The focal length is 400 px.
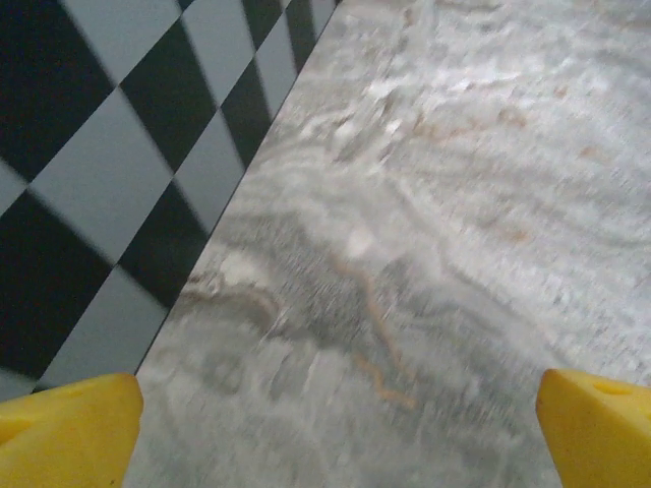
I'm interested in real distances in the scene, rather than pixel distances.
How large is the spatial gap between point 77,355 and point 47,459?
0.066 meters

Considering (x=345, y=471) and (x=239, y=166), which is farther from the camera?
(x=239, y=166)

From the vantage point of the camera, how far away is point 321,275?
16.8cm

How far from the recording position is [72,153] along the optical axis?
0.109 metres

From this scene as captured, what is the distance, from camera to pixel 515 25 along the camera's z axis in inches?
9.86

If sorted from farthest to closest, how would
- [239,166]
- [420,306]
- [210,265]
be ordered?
[239,166] > [210,265] > [420,306]

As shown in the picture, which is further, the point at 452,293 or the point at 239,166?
the point at 239,166

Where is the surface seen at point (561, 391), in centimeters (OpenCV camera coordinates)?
(4.9, 3.1, 8.3)

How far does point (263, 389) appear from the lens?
14.5 cm

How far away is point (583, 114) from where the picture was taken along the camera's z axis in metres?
0.203

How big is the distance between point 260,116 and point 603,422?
0.190 m

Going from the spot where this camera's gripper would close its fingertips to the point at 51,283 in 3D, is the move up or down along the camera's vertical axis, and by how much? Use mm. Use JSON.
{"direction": "up", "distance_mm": 24}

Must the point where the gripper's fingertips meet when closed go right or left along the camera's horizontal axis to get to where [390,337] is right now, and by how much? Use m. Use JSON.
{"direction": "right", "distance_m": 0.021}

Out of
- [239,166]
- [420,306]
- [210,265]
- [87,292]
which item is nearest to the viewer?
[87,292]

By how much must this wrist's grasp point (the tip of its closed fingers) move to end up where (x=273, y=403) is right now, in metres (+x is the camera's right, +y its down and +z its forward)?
(-0.022, 0.022, 0.049)

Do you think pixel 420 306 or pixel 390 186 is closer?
pixel 420 306

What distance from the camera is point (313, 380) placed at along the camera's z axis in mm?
145

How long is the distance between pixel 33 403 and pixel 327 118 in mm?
185

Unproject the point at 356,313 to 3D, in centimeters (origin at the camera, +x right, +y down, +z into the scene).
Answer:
(1.0, 2.7, 15.7)

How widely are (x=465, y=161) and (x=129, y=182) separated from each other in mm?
148

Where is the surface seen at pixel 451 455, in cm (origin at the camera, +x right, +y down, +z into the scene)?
(3.9, 6.8, 12.7)

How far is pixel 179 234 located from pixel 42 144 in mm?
66

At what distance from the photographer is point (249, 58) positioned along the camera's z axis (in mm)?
186

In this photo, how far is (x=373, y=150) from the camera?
0.204m

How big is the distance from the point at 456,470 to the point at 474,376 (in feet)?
0.101

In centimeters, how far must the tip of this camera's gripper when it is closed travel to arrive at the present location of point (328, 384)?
5.3

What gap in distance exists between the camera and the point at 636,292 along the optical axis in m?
0.150
